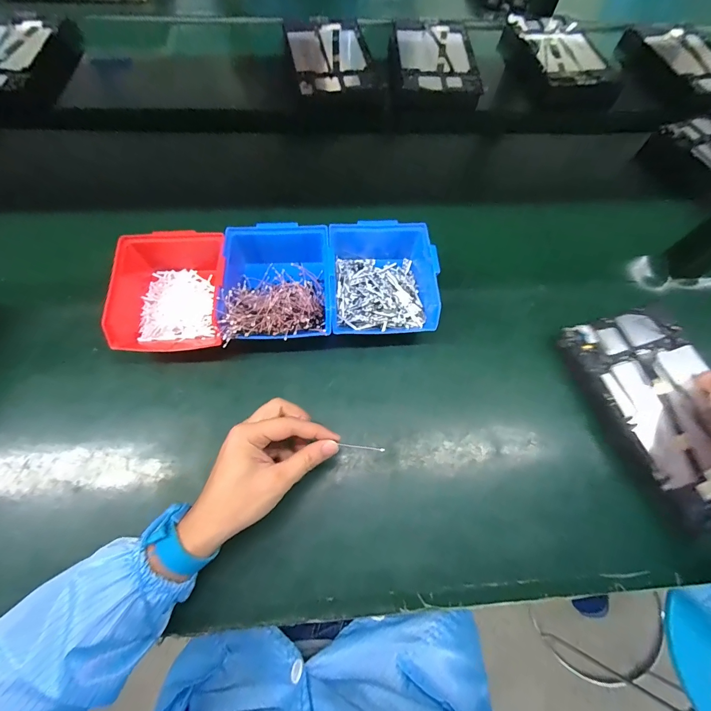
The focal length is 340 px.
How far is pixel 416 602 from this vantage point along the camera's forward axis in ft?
1.083

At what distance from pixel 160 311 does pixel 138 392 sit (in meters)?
0.101

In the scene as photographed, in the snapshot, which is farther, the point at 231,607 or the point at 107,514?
the point at 107,514

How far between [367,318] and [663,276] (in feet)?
1.379

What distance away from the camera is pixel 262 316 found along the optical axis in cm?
39.2

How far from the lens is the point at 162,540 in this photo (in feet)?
0.897

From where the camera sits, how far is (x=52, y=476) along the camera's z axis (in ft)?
1.169

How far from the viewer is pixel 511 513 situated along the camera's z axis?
364mm

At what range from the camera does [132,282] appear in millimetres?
400

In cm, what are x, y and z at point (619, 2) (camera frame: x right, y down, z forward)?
(84.4, -112.8, 110.2)

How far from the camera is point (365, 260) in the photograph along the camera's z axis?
474mm

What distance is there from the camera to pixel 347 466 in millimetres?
376

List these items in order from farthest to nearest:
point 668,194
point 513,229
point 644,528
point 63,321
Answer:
1. point 668,194
2. point 513,229
3. point 63,321
4. point 644,528

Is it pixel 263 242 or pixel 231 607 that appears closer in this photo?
pixel 231 607

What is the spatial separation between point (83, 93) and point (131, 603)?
922mm

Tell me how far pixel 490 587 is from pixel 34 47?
3.495 ft

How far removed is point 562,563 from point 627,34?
1043 mm

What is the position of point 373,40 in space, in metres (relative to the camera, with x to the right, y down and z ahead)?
(0.037, -0.641, 0.701)

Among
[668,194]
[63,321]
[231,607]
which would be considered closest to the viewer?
[231,607]

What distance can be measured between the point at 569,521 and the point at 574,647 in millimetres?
859

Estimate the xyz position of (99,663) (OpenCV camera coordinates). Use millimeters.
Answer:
(-185, 222, 249)

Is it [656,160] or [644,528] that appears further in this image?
[656,160]

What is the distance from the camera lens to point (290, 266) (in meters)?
0.459
